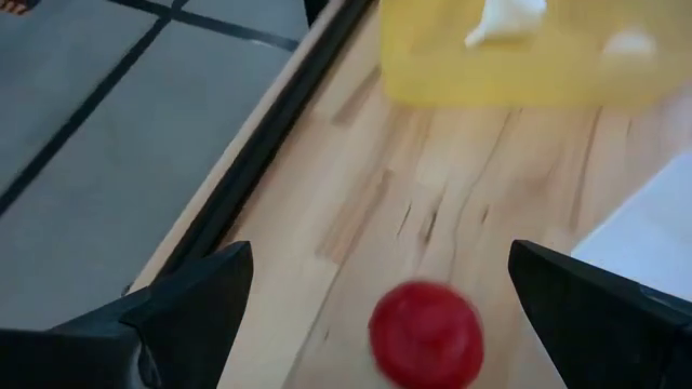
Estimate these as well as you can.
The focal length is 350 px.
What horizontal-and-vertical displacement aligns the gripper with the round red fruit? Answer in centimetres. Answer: About 3.1 cm right and 7.8 cm down.
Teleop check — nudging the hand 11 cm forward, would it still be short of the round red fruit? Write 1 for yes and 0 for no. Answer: 0
